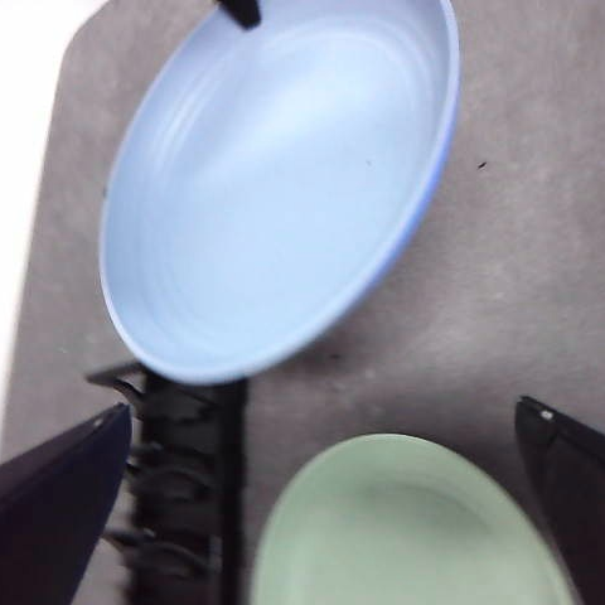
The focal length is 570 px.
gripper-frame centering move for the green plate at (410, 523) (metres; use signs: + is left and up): (-0.05, -0.17)
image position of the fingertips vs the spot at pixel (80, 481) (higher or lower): higher
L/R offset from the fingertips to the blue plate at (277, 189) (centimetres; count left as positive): 2
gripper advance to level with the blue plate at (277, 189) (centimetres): 17
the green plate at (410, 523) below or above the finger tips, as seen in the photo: below
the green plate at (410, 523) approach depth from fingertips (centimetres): 15
